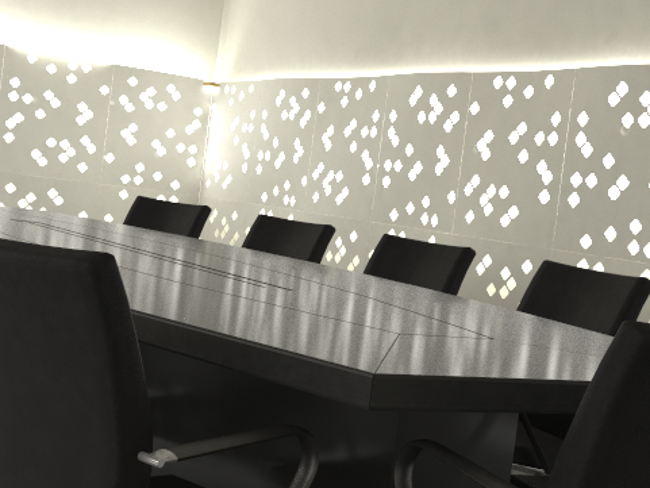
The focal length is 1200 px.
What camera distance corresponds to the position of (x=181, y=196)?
6.77 m

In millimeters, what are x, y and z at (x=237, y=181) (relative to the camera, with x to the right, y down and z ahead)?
(-469, -333, 6412)

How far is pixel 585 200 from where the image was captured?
164 inches

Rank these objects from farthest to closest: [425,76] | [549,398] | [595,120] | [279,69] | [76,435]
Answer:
[279,69], [425,76], [595,120], [549,398], [76,435]

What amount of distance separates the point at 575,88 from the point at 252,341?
3029 mm

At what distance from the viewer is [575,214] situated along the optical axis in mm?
4205

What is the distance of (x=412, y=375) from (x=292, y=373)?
0.49ft

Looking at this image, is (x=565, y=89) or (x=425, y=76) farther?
(x=425, y=76)

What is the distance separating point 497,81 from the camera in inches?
186

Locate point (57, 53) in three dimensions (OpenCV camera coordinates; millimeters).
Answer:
(-1440, -1027, 6461)

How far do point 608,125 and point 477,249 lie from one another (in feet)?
2.57

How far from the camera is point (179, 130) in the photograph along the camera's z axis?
6714 mm

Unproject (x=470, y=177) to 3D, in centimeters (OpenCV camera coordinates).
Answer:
(58, -26, 471)

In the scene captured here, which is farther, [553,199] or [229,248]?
[553,199]

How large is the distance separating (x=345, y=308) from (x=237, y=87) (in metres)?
4.67

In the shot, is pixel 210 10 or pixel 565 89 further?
pixel 210 10

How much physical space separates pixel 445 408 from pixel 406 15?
4.14m

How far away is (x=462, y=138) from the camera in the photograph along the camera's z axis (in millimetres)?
4778

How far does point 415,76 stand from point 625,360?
3.94 metres

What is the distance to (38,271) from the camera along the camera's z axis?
1.27m

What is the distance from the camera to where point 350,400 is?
4.37 ft

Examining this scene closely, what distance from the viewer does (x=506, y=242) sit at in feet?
14.6

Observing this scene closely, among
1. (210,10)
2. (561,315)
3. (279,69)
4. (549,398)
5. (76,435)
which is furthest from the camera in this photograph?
(210,10)
